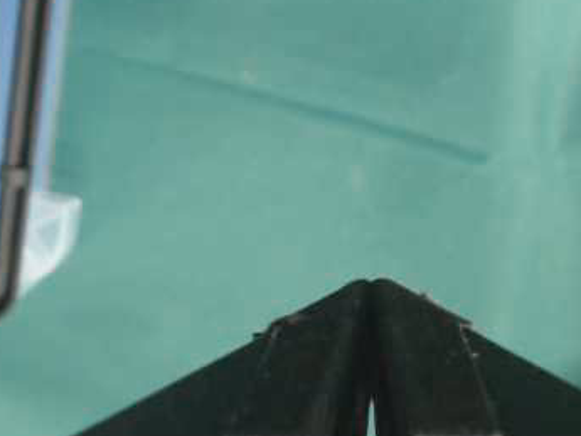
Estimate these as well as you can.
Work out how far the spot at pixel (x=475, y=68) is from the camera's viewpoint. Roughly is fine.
Approx. 39 centimetres.
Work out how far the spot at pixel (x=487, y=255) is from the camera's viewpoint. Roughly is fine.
Approx. 41 centimetres.
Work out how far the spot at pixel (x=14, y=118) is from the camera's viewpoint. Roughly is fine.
Approx. 33 centimetres.
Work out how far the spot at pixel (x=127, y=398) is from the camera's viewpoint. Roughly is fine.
Approx. 44 centimetres.
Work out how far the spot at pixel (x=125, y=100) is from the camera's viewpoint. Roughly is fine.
Approx. 41 centimetres.
